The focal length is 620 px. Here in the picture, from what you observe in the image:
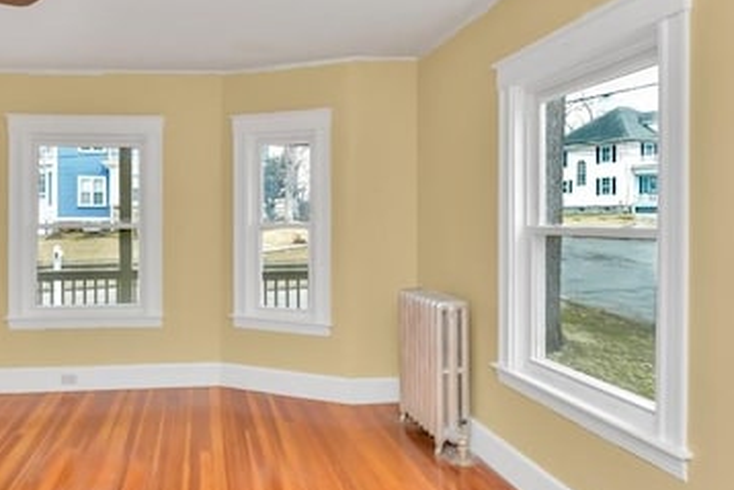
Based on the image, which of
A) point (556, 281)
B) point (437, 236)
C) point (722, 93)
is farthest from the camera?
point (437, 236)

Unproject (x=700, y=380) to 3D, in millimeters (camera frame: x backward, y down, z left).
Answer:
(-2265, 446, -1066)

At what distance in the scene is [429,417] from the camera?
382 cm

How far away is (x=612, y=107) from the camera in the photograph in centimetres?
286

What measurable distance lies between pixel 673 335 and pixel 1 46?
421 cm

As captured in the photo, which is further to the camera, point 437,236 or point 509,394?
point 437,236

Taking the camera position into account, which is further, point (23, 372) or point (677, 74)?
point (23, 372)

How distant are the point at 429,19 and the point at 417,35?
0.32 metres

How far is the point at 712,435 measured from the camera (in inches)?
87.5

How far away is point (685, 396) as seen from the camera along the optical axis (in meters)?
2.30

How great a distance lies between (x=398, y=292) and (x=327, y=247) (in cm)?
63

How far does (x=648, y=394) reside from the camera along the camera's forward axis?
104 inches

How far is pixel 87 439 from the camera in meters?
3.66

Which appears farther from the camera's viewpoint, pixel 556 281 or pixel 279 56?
pixel 279 56

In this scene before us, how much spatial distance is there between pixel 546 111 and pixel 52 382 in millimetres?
4068

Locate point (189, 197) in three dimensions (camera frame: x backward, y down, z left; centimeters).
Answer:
(-495, -39, 146)

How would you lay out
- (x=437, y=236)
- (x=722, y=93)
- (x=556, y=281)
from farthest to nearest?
(x=437, y=236) → (x=556, y=281) → (x=722, y=93)

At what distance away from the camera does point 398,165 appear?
4789 mm

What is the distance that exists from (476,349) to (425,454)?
0.69 meters

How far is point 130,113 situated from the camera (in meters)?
4.81

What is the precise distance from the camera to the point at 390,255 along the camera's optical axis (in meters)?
4.78

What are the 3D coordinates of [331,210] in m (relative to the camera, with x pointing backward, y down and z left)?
(-4.77, -0.26, 0.29)

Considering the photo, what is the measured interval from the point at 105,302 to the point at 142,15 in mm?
2462
